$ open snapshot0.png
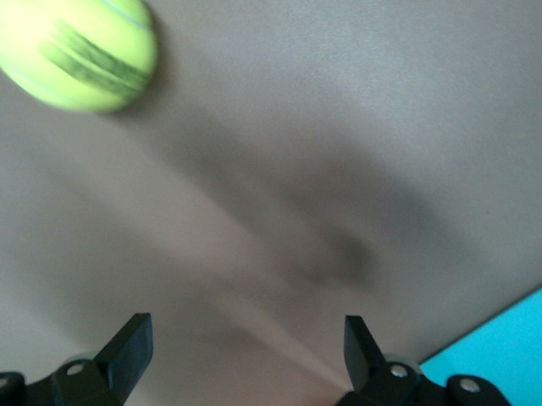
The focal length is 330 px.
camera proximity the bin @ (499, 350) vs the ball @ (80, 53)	the ball
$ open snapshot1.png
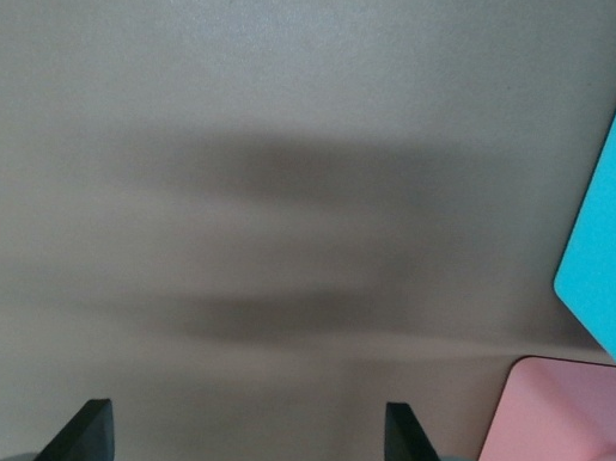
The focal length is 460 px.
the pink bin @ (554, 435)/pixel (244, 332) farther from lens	pixel (244, 332)
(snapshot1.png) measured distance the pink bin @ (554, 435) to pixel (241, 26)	25 cm
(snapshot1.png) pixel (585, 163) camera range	25 cm
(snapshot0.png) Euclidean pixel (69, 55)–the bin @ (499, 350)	28 cm
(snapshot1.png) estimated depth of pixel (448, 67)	23 cm
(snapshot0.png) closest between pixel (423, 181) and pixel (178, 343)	pixel (423, 181)
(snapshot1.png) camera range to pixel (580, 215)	25 cm
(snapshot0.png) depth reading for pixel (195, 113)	19 cm
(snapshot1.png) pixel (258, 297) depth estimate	27 cm
